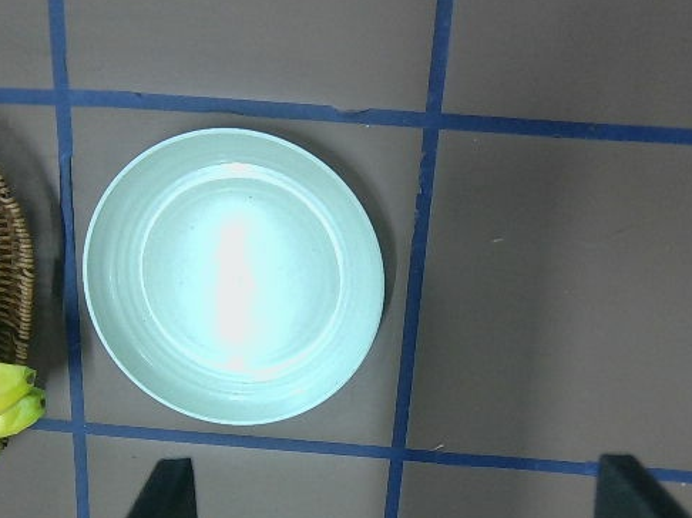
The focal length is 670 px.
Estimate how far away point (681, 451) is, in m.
0.478
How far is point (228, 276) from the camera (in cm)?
44.8
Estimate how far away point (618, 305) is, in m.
0.449
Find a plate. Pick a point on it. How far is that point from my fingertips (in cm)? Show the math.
Where the fingertips would meet: at (393, 469), depth ≈ 15.9 cm
Plate: at (231, 266), depth ≈ 44.6 cm
Ahead = object depth - fingertip depth = 44.6 - 15.9 = 28.7 cm
Right of the fingertips ≈ -8.8 cm
Down from the fingertips ≈ -6.6 cm
Total distance = √(ahead² + right² + down²) = √(28.7² + (-8.8)² + (-6.6)²) = 30.7 cm
